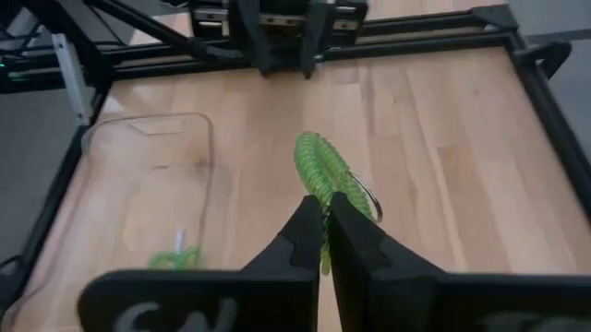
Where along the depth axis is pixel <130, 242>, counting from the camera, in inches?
It's roughly 16.2in from the lens.
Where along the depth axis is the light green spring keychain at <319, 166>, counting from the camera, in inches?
It's roughly 5.1in from the lens.
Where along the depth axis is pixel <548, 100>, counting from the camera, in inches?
It's roughly 16.7in from the lens.
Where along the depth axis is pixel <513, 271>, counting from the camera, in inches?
It's roughly 13.2in from the lens.
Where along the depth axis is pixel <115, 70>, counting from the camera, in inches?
It's roughly 22.4in from the lens.
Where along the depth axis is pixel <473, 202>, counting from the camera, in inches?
It's roughly 14.9in from the lens.
